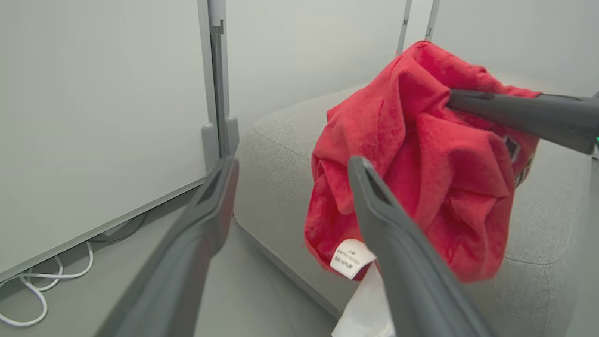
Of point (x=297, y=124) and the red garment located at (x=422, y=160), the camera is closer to the red garment located at (x=422, y=160).
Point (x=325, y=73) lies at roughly 108.9 centimetres from the camera.
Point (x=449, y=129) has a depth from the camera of 15.5 centimetres.
